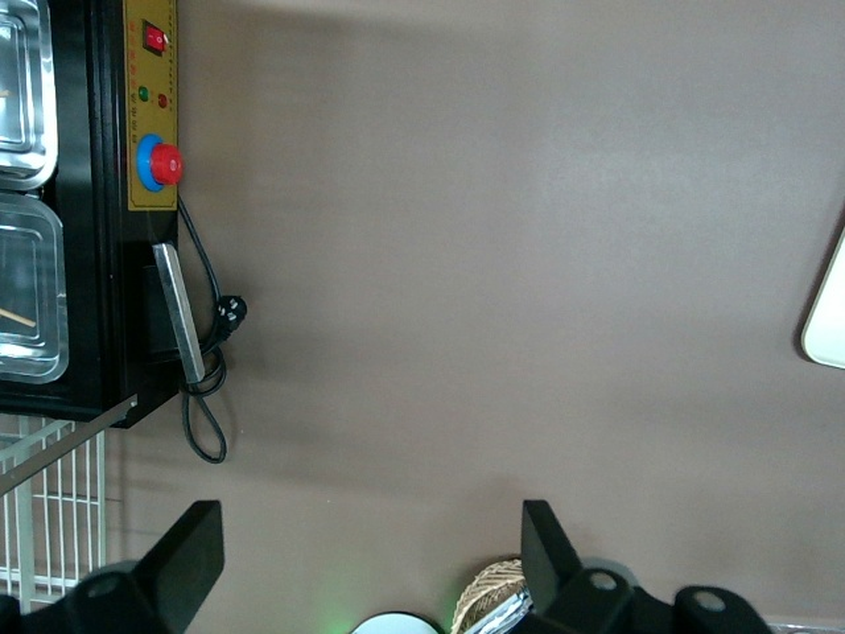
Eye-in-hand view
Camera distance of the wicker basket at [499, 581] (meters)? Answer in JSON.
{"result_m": 0.648}

